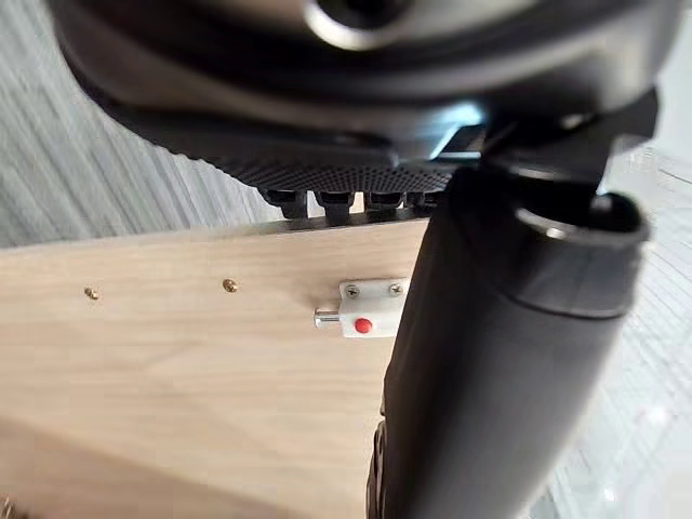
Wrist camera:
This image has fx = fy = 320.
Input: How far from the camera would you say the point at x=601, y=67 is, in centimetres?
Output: 4.1
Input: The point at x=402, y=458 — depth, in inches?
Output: 2.5
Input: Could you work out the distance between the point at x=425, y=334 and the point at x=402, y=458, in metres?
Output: 0.027
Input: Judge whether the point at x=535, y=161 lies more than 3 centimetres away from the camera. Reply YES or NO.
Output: YES
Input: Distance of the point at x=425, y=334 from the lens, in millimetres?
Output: 57
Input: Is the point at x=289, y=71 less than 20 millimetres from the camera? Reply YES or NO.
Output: NO
